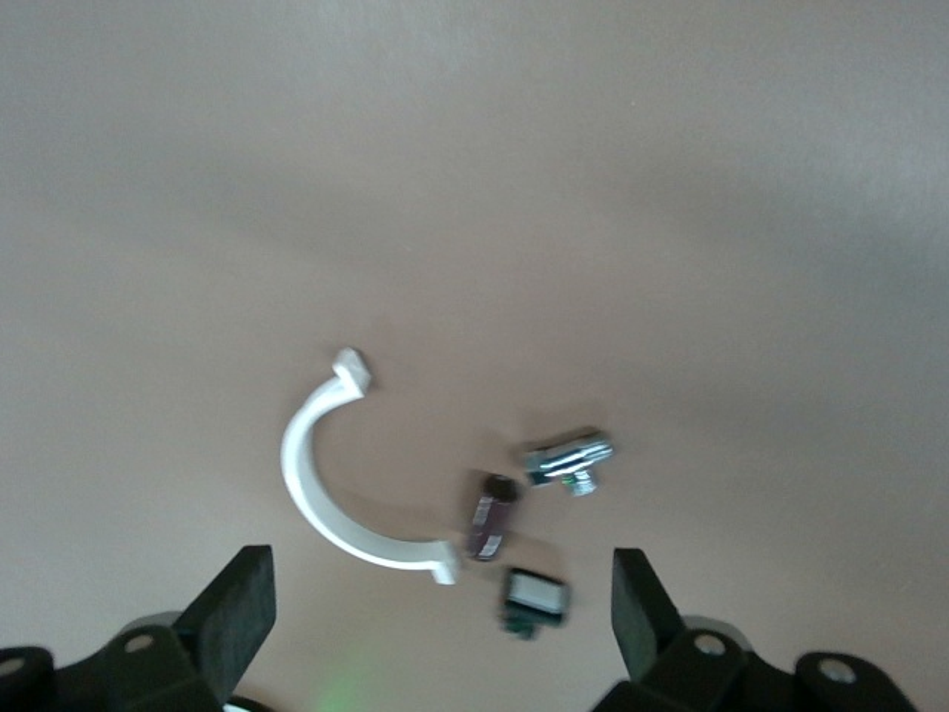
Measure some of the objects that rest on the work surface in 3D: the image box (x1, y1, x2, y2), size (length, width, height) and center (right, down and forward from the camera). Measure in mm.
1. white curved plastic part: [282, 349, 458, 584], [195, 97, 23], [-88, 94, 430] mm

